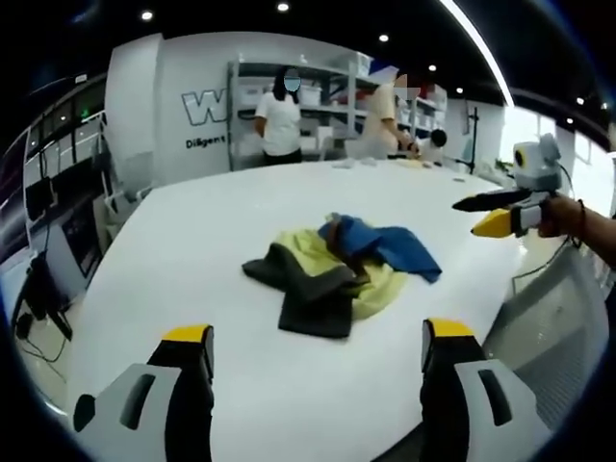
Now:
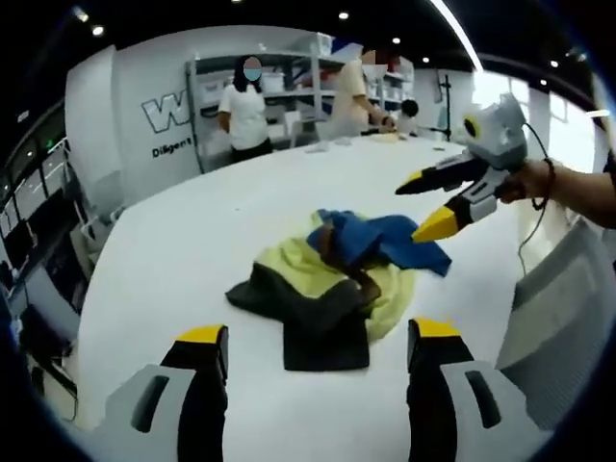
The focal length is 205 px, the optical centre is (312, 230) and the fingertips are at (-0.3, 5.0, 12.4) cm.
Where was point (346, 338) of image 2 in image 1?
[334, 312]
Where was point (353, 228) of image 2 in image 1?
[358, 230]
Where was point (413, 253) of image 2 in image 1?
[407, 259]
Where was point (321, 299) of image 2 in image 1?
[319, 277]
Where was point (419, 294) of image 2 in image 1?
[407, 291]
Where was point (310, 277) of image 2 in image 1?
[314, 262]
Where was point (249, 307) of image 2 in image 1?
[260, 278]
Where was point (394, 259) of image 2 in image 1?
[388, 260]
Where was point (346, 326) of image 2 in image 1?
[338, 305]
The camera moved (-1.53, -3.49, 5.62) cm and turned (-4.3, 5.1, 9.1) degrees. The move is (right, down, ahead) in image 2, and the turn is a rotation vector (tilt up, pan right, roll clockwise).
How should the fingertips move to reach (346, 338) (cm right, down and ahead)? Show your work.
In image 1: (334, 312)
Lens distortion: too large to triangulate
Depth ~ 19.2 cm
Right of the camera ~ 3.6 cm
Down from the camera ~ 11.3 cm
From the fingertips = (right, down, depth) - fingertips = (3.6, 11.3, 19.2) - (-0.3, 5.0, 12.4) = (3.9, 6.3, 6.8) cm
Would the fingertips close on that exact spot? no
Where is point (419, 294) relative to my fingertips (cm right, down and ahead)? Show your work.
In image 1: (407, 291)
Lens distortion: too large to triangulate
Depth ~ 23.8 cm
Right of the camera ~ 14.3 cm
Down from the camera ~ 8.4 cm
From the fingertips = (right, down, depth) - fingertips = (14.3, 8.4, 23.8) - (-0.3, 5.0, 12.4) = (14.6, 3.4, 11.4) cm
Would the fingertips close on that exact spot? no
